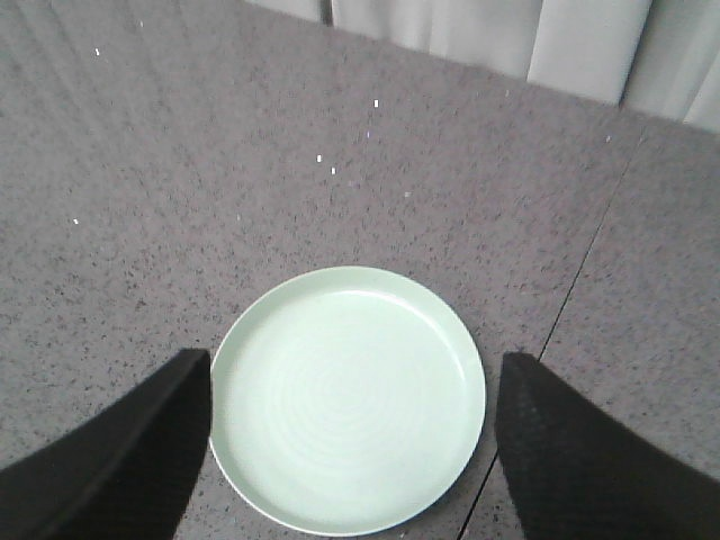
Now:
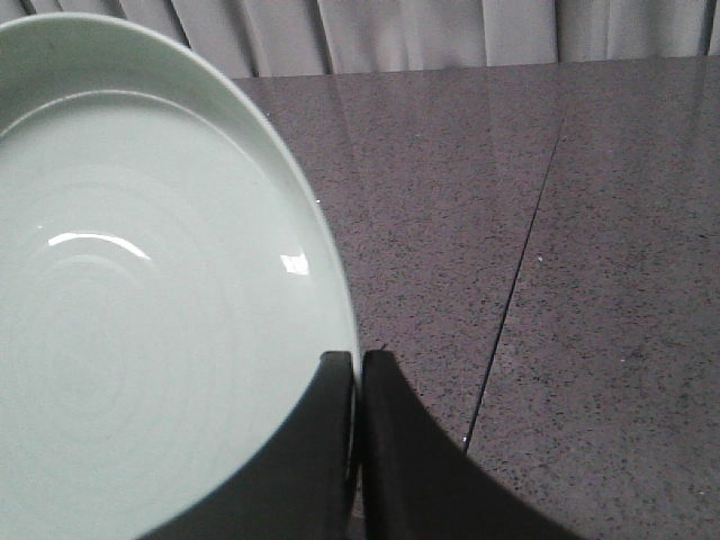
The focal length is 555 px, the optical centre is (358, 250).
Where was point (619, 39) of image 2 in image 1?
[706, 106]
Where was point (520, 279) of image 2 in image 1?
out of view
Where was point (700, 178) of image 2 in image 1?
out of view
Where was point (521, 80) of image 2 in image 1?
[562, 130]
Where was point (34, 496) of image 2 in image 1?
out of view
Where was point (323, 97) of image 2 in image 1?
[308, 75]
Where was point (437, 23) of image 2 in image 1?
[475, 9]
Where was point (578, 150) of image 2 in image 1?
[598, 312]
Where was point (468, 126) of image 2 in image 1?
[473, 208]
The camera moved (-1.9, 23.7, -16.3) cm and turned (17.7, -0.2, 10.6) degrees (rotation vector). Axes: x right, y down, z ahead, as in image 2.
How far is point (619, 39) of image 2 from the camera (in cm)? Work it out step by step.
Match in image 1: (706, 106)
Lens distortion: small
Corrected for the turn = (706, 106) rotated by (-17.7, 0.2, -10.6) degrees = (677, 221)
Parallax in y = 221 - 39 = 182 px
Pixels from centre = 221 - 250 = -29 px
Depth = (focal length · move down - pixels from centre · move ahead) / parallax = (555 · 23.7 - (-29) · (-16.3)) / 182 = (13153.5 - 472.7) / 182 = 12680.8 / 182 = 69.7 cm
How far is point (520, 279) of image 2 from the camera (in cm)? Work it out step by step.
Match in image 1: out of view, so can't triangulate
Estimated depth ≈ 41.9 cm
